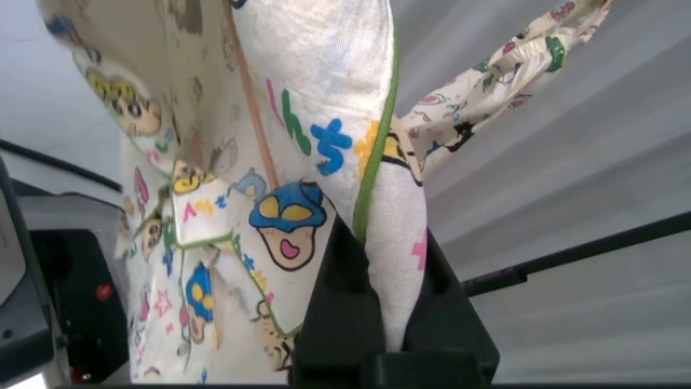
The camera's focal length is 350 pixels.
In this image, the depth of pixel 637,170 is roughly 90.9 centimetres.
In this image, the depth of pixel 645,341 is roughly 101.9 centimetres.
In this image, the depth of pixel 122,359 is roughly 63.8 centimetres.
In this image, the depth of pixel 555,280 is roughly 115.6 centimetres.
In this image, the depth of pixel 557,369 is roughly 123.6 centimetres.
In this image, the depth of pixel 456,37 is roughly 124.2 centimetres.
